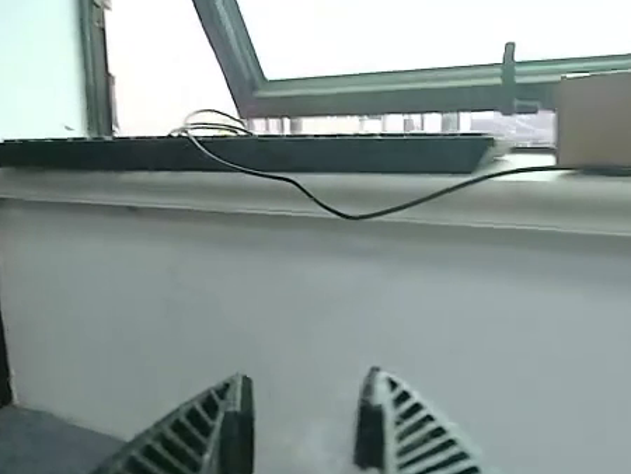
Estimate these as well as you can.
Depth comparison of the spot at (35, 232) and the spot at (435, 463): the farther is the spot at (35, 232).
